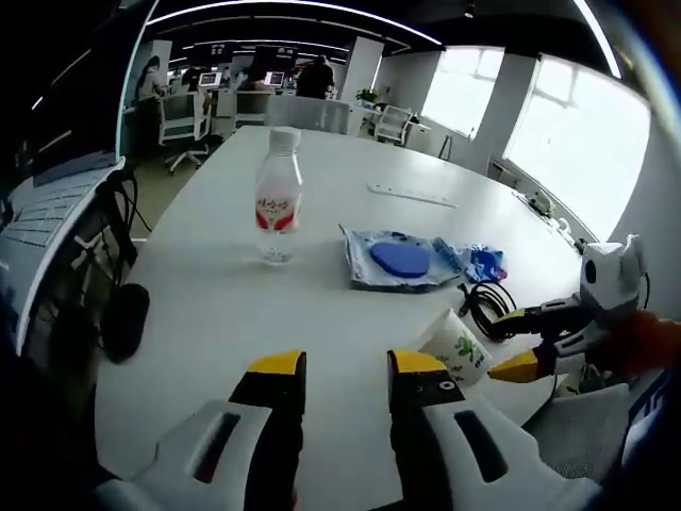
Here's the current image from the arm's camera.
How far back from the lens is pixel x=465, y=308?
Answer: The depth is 31.2 cm.
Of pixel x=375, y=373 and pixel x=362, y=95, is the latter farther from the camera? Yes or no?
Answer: Yes.
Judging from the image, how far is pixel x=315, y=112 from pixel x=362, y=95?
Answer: Somewhere around 279.8 cm.
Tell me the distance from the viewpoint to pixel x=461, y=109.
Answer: Maybe 287.3 cm.
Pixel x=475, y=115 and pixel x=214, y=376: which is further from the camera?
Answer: Pixel x=475, y=115 is more distant.
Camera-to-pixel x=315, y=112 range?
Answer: The depth is 94.2 cm.
